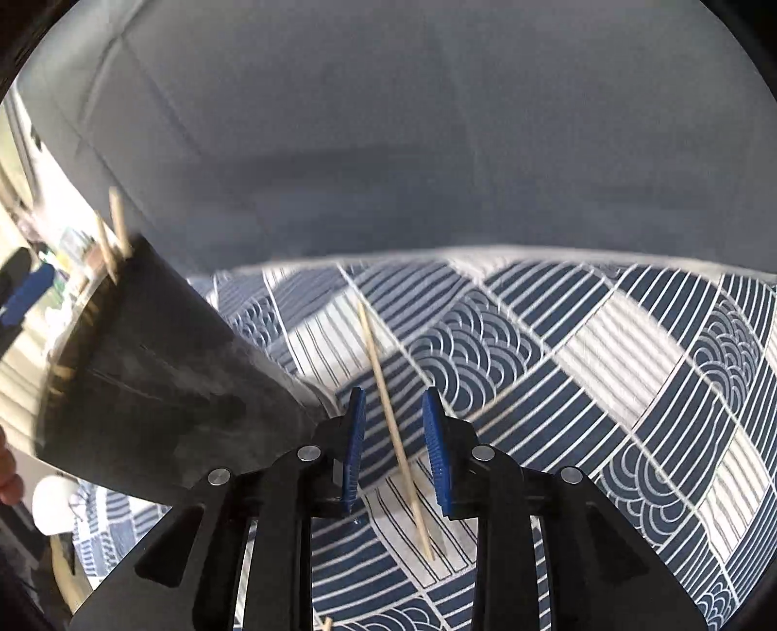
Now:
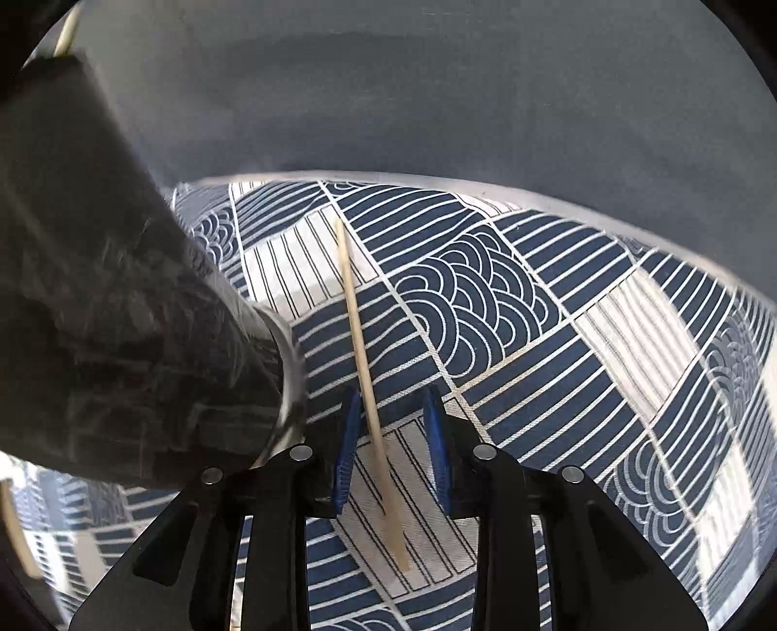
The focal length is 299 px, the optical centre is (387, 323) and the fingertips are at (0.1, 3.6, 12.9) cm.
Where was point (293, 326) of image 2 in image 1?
[336, 393]
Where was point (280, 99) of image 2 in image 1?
[291, 203]
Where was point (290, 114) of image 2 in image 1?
[303, 211]
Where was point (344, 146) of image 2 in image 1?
[352, 234]
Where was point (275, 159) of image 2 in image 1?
[297, 248]
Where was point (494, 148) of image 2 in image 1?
[472, 218]
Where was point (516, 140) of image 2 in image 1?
[488, 209]
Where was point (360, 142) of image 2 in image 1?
[364, 230]
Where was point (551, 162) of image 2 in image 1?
[522, 218]
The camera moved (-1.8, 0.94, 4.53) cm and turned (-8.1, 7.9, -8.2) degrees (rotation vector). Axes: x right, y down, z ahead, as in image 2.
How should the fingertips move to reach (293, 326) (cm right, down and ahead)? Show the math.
In image 1: (336, 393)
Lens distortion: too large to triangulate
Depth: about 14.8 cm
Right of the camera: about -4.8 cm
Down from the camera: about 0.2 cm
Offset = (right, down, depth) - fingertips = (-4.8, 0.2, 14.8) - (0.1, 3.6, 12.9) = (-4.9, -3.4, 1.9) cm
Between the fingers? no
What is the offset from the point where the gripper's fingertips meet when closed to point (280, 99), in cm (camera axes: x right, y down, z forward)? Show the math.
In image 1: (291, 203)
Lens distortion: too large to triangulate
Depth: about 15.1 cm
Right of the camera: about -7.2 cm
Down from the camera: about -15.2 cm
Offset = (right, down, depth) - fingertips = (-7.2, -15.2, 15.1) - (0.1, 3.6, 12.9) = (-7.3, -18.8, 2.2) cm
Between the fingers? no
